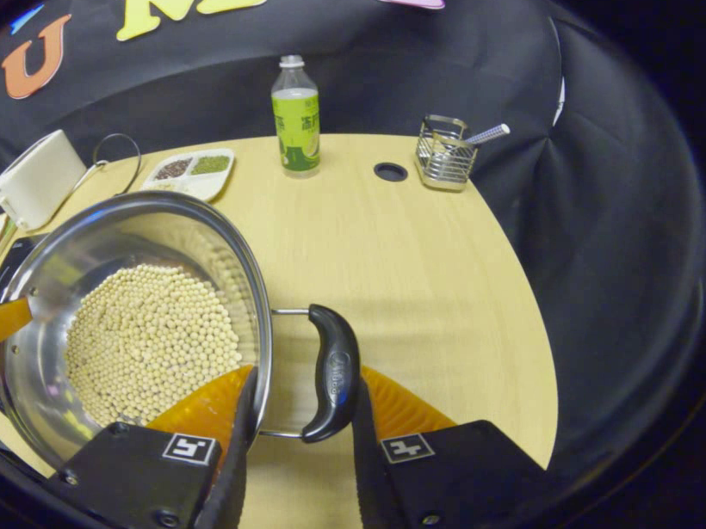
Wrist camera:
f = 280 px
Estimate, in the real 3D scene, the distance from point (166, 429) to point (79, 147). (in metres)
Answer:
0.895 m
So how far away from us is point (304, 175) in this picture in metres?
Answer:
0.406 m
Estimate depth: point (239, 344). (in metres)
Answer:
0.172 m
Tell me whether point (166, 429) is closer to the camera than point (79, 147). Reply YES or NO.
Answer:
YES
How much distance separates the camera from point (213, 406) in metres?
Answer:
0.086 m
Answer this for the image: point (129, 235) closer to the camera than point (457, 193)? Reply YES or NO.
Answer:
YES
